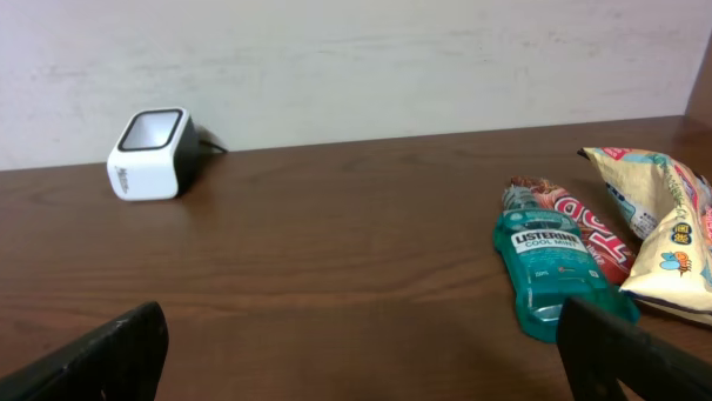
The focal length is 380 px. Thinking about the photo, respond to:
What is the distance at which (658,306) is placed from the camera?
253mm

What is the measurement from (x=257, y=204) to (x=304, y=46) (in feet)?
0.806

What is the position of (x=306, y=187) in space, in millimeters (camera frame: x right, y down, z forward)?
(-65, -17, 495)

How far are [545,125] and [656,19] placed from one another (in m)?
0.204

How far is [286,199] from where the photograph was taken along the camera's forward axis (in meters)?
0.473

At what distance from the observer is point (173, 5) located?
512 millimetres

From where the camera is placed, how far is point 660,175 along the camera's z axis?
1.052ft

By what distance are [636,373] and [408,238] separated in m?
0.326

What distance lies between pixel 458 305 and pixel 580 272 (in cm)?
9.5

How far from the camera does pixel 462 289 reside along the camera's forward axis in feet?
1.077

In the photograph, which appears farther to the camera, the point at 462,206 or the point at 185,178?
the point at 185,178

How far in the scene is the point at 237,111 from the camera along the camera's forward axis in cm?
59.0

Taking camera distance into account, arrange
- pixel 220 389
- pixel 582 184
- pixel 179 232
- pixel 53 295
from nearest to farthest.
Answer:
pixel 220 389, pixel 53 295, pixel 179 232, pixel 582 184

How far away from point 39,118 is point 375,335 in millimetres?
623

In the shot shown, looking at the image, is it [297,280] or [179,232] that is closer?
[297,280]

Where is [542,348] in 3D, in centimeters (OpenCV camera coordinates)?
(13.4, 10.7, 27.4)

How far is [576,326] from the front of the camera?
0.088m

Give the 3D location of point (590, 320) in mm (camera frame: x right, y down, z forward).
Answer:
(51, 26, 83)

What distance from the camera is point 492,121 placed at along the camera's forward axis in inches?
24.43

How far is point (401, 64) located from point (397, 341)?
1.374 feet

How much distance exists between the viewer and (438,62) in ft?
1.865

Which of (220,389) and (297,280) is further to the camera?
(297,280)

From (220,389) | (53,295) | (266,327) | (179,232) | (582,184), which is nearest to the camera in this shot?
(220,389)
